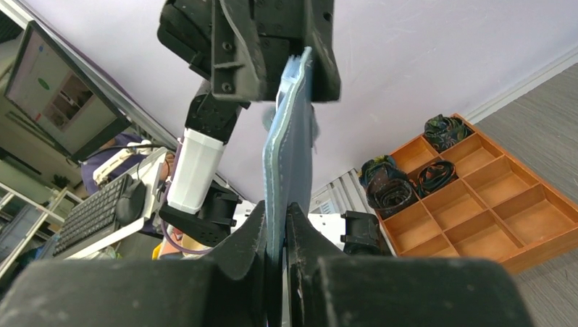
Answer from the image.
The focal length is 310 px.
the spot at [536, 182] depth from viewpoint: 502 mm
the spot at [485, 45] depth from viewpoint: 710 mm
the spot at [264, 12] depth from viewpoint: 232 mm
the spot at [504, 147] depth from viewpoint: 624 mm
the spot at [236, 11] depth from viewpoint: 210 mm
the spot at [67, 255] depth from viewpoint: 710 mm
